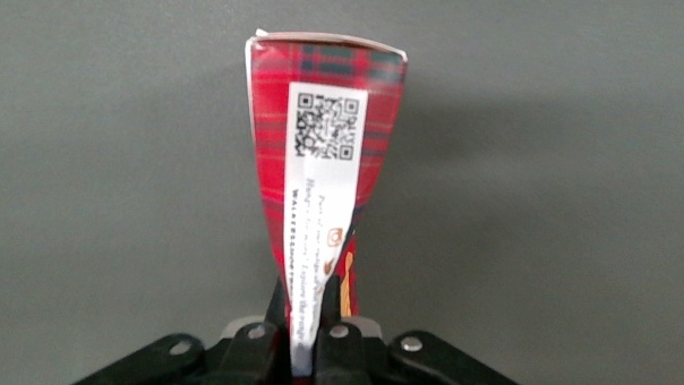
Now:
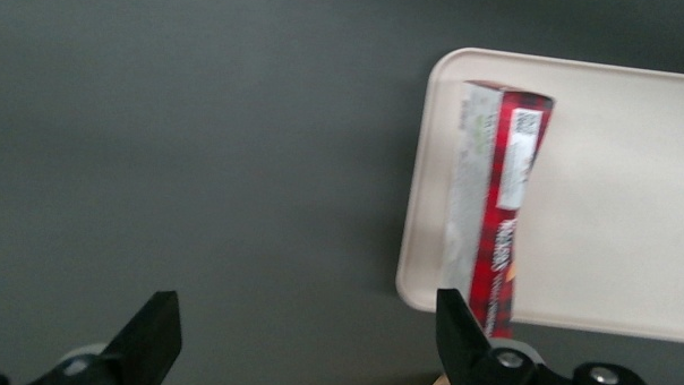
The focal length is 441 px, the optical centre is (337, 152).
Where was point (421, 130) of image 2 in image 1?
out of view
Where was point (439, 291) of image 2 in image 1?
on the gripper
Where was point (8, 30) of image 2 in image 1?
[61, 110]
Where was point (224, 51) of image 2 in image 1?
[448, 32]
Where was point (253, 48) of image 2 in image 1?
[498, 11]
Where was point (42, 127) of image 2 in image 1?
[157, 257]
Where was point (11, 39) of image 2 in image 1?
[70, 124]
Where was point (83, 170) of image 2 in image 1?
[242, 308]
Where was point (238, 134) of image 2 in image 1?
[498, 170]
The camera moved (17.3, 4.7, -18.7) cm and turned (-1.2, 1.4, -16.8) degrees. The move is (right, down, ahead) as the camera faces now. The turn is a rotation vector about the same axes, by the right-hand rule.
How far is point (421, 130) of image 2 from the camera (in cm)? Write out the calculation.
Match in image 1: out of view, so can't triangulate
Estimated depth ≈ 41.9 cm
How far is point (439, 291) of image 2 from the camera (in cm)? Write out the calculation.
Match in image 1: it moves with the camera, so can't triangulate
Estimated depth ≈ 14.1 cm
